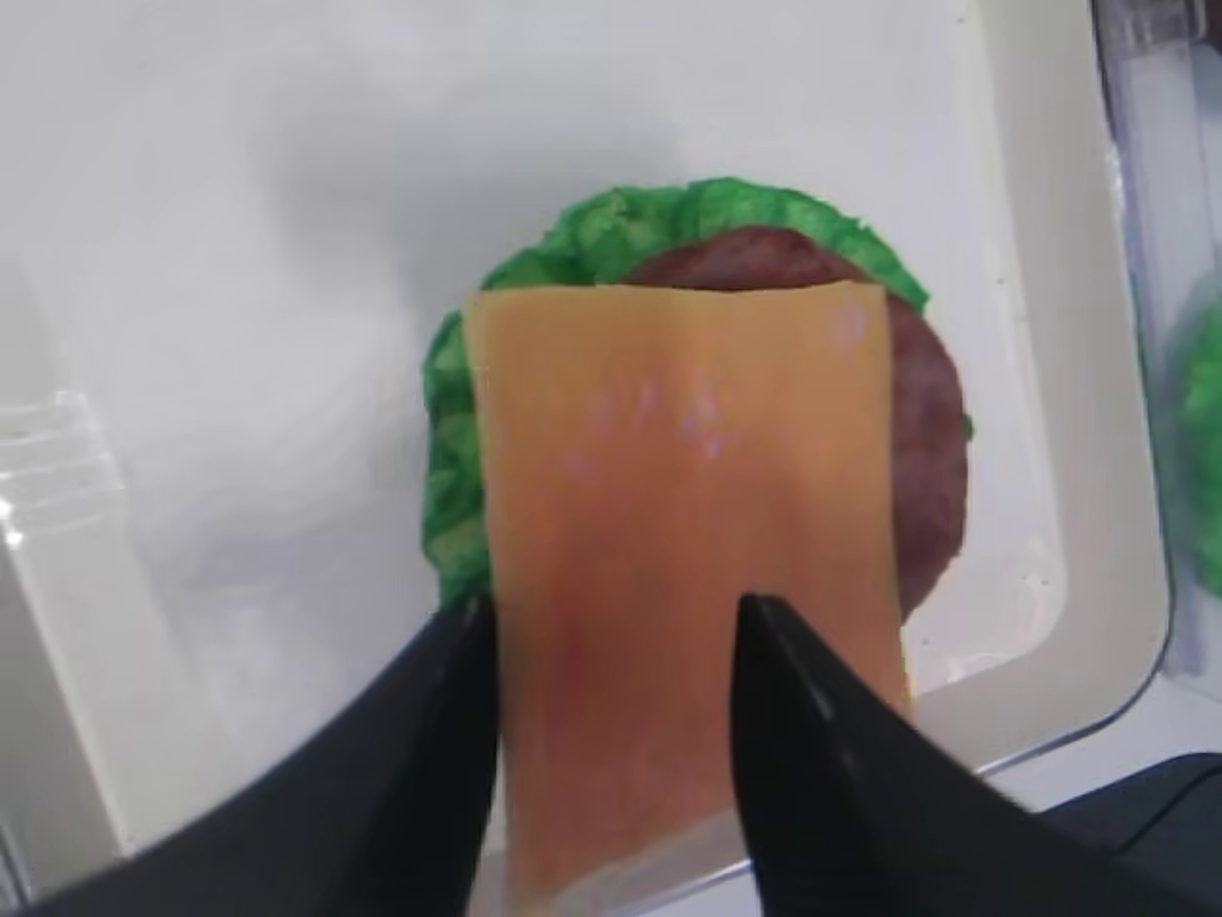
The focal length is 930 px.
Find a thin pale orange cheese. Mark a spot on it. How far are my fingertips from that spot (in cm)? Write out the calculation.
Where the fingertips would meet: pixel (620, 632), depth ≈ 12.1 cm
Thin pale orange cheese: pixel (684, 444), depth ≈ 13.0 cm
Forward = object depth - fingertip depth = 13.0 - 12.1 = 0.9 cm
Right of the fingertips ≈ 0.9 cm
Down from the fingertips ≈ -2.4 cm
Total distance = sqrt(forward^2 + right^2 + down^2) = sqrt(0.9^2 + 0.9^2 + (-2.4)^2) = 2.7 cm
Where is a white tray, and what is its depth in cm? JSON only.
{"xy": [256, 191], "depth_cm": 18.0}
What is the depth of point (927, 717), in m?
0.23
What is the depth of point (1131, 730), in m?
0.26
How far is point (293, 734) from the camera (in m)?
0.19
